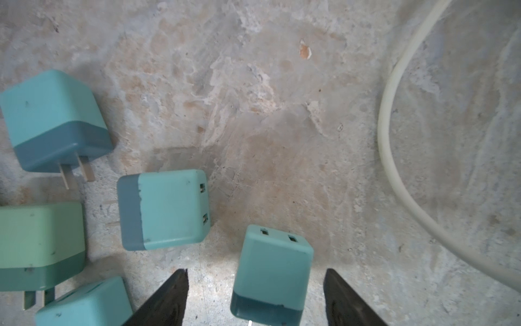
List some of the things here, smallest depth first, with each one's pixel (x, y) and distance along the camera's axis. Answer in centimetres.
- teal usb charger: [53, 120], 10.2 cm
- teal usb charger: [165, 209], 10.3 cm
- teal usb charger: [270, 285], 10.3 cm
- teal usb charger: [106, 302], 11.2 cm

